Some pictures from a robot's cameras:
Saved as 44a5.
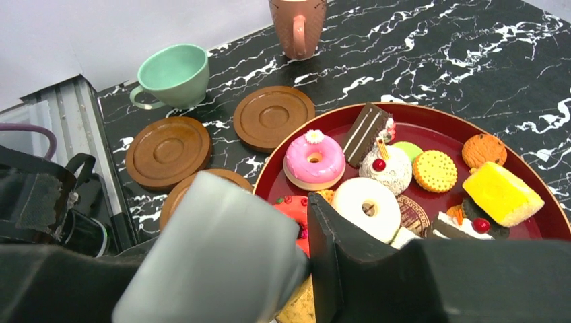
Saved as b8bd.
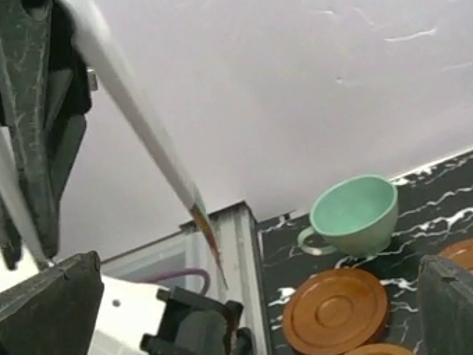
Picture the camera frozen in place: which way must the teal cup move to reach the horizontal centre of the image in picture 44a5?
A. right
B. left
A
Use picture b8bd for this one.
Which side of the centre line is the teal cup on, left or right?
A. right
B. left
A
